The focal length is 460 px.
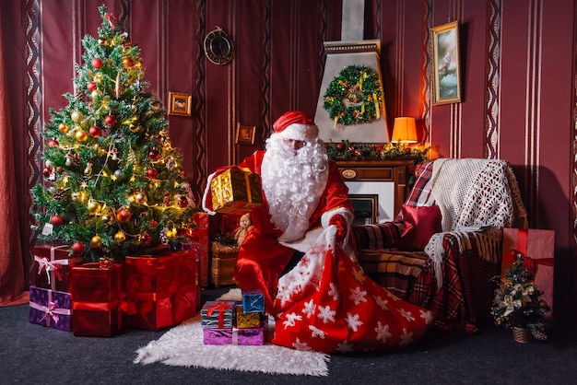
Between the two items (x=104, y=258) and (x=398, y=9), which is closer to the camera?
(x=104, y=258)

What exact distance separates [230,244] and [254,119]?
1559mm

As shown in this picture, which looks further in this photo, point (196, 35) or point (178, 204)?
point (196, 35)

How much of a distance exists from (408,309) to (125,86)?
2528 millimetres

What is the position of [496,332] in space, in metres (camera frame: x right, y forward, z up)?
(1.41, 3.11, -0.94)

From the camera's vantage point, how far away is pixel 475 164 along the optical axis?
12.7ft

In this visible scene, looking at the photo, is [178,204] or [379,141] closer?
[178,204]

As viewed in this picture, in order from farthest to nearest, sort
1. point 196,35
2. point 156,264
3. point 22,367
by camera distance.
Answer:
point 196,35 → point 156,264 → point 22,367

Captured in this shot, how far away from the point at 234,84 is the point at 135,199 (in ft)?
7.80

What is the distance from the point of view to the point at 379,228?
145 inches

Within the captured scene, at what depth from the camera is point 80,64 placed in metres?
4.20

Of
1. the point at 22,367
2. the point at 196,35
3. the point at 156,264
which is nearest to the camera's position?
the point at 22,367

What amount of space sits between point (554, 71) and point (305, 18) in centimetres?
294

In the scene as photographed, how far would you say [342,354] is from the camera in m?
2.68

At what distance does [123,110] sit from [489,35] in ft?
11.2

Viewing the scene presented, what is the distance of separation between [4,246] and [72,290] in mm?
1292

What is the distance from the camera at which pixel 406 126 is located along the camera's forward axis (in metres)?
5.00

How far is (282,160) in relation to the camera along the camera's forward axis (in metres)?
3.30

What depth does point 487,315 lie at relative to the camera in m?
3.34

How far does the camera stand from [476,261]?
3.23 meters

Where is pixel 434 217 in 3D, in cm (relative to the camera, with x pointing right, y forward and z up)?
(121, 381, -21)

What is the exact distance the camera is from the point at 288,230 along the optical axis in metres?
3.26

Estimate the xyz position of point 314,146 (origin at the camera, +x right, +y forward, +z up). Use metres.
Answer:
(0.19, 3.37, 0.33)
